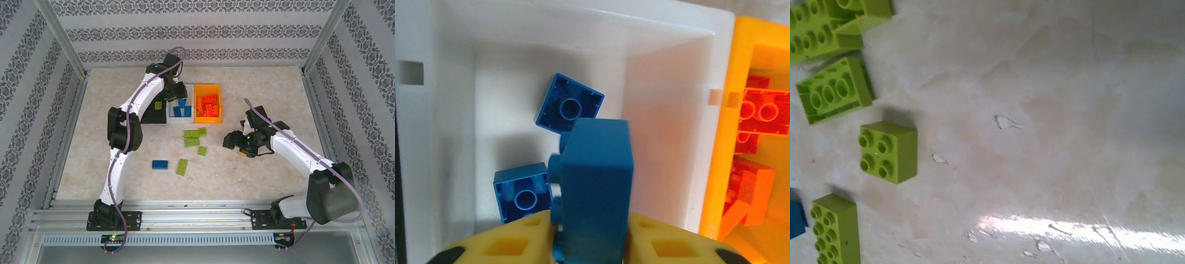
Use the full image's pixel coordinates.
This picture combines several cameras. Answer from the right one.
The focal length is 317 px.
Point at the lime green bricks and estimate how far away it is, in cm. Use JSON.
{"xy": [888, 151], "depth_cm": 18.7}
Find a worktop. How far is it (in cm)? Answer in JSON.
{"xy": [1076, 101], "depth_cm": 14.5}
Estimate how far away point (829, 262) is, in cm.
26.9
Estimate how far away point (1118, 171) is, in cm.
14.4
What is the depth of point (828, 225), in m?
0.246
